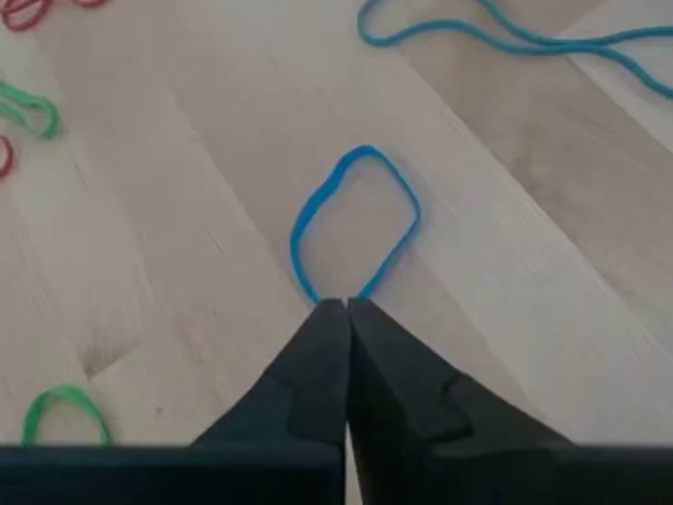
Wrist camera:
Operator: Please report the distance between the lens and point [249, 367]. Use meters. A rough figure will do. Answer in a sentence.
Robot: From the viewpoint of this photo, point [249, 367] is 0.23 meters away.
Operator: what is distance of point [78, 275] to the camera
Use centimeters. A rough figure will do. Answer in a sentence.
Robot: The camera sees point [78, 275] at a depth of 25 centimeters.
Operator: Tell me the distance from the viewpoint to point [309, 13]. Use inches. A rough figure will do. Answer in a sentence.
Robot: Seen from the camera, point [309, 13] lies at a depth of 11 inches.
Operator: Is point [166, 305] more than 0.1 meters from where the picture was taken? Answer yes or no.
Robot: yes
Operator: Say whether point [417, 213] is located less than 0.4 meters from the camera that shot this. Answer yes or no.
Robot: yes
